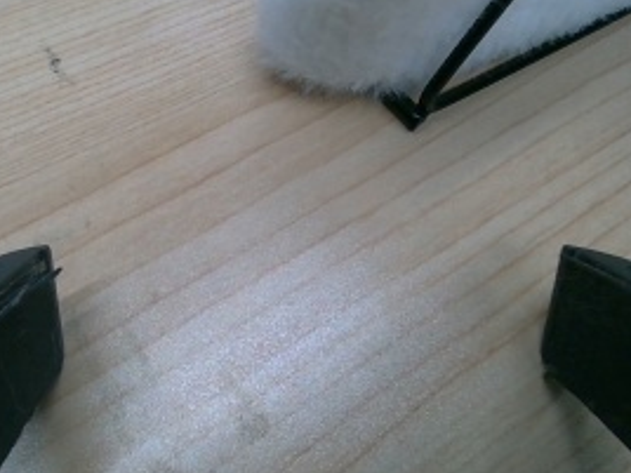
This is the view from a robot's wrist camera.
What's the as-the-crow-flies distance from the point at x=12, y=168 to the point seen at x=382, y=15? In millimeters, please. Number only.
88
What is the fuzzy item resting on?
The fuzzy item is resting on a light wooden surface.
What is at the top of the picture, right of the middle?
Something white and fuzzy with thin black strips
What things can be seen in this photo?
A white fuzzy item with thin black strips, a light wooden surface, and two dark gripper fingers at the left and right edges.
